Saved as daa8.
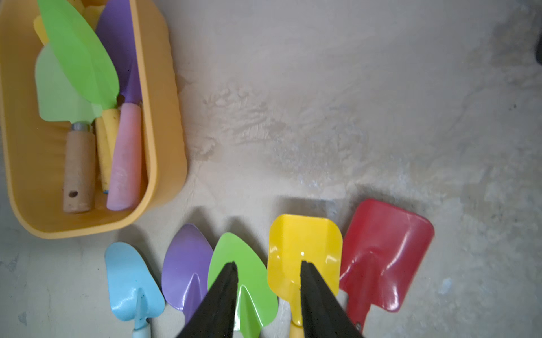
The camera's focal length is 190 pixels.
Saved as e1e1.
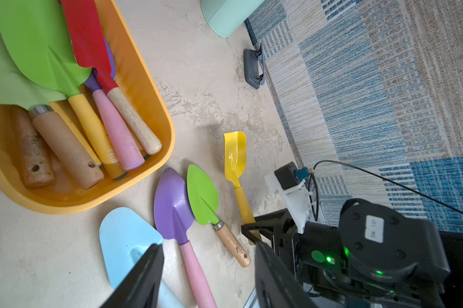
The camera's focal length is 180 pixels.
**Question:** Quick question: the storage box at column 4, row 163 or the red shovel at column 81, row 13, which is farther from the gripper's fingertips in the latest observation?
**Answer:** The red shovel.

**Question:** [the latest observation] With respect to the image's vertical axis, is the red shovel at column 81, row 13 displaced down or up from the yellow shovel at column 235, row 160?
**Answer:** Up.

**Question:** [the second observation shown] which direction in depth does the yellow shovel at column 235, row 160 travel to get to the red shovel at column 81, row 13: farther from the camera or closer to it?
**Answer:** Closer.

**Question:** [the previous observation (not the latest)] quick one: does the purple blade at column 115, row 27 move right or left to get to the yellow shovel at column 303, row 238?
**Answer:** Right.

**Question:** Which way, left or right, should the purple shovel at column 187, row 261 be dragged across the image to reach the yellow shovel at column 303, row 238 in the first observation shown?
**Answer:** Right.

